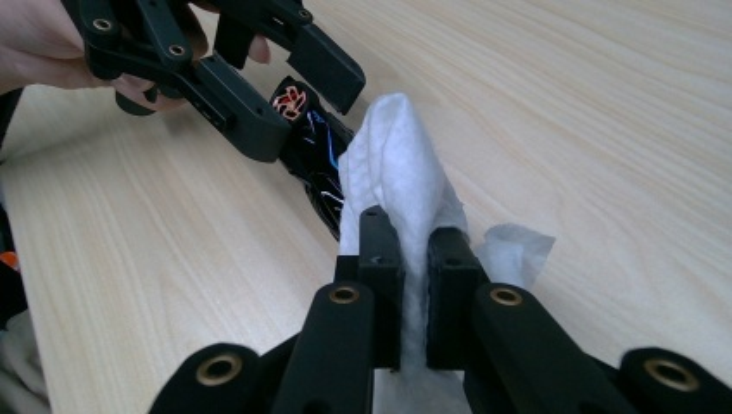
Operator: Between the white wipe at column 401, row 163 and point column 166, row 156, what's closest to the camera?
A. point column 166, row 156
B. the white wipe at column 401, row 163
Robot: B.
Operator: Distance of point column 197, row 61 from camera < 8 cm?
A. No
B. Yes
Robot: A.
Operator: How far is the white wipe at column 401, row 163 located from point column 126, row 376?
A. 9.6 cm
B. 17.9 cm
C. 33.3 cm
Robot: B.
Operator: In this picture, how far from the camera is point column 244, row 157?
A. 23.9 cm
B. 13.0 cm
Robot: A.
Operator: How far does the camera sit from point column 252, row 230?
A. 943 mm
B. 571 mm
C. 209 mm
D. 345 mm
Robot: C.
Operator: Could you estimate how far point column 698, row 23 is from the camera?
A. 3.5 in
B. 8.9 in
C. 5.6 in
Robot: B.
